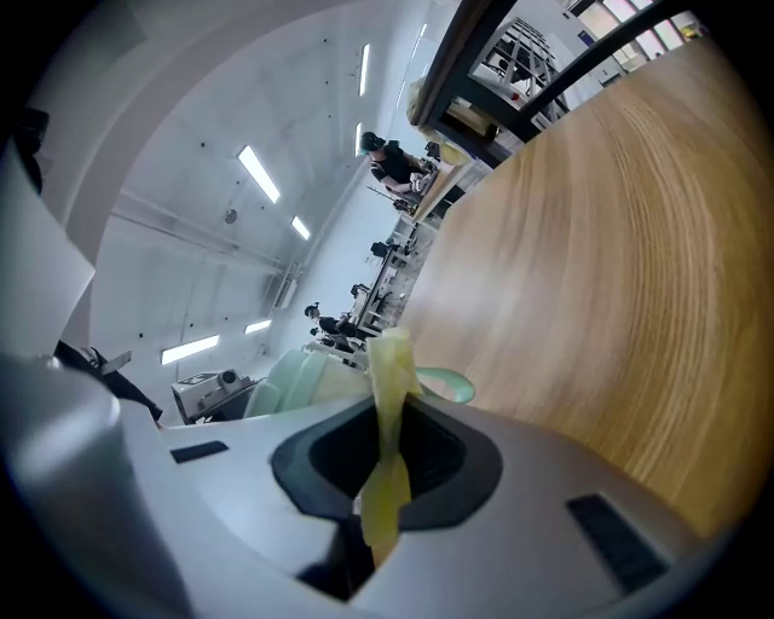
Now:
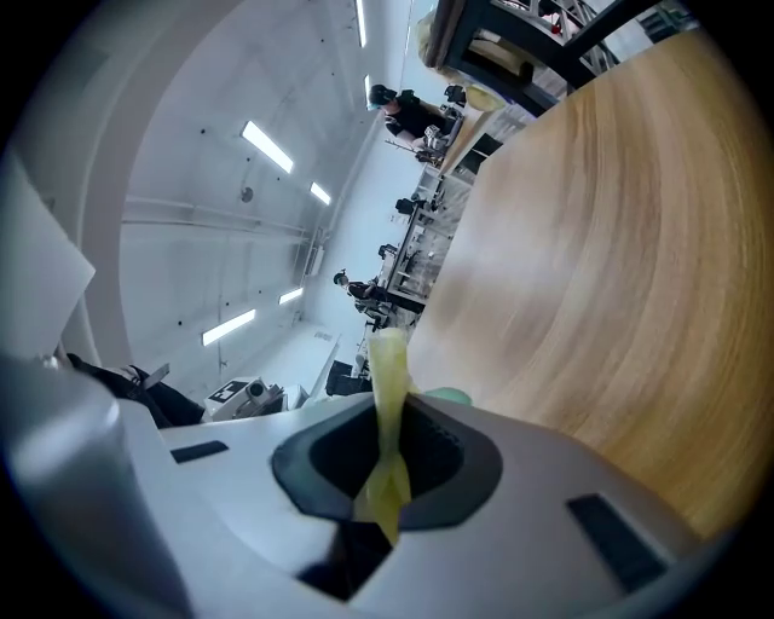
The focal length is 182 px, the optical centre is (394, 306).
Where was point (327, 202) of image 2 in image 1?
[305, 237]
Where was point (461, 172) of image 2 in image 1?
[432, 219]
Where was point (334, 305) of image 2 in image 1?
[299, 342]
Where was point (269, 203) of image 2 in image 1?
[249, 230]
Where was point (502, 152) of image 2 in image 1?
[463, 200]
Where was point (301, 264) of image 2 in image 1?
[272, 295]
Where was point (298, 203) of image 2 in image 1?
[277, 235]
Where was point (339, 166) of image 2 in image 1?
[321, 205]
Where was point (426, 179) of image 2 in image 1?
[401, 226]
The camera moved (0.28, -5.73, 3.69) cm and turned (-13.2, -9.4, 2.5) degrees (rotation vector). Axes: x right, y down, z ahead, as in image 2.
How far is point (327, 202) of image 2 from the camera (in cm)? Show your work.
Same point in image 1: (305, 237)
Lens distortion: too large to triangulate
Depth ≈ 410.0 cm
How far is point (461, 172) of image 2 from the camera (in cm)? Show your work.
Same point in image 1: (432, 219)
Lens distortion: too large to triangulate
Depth ≈ 119.7 cm
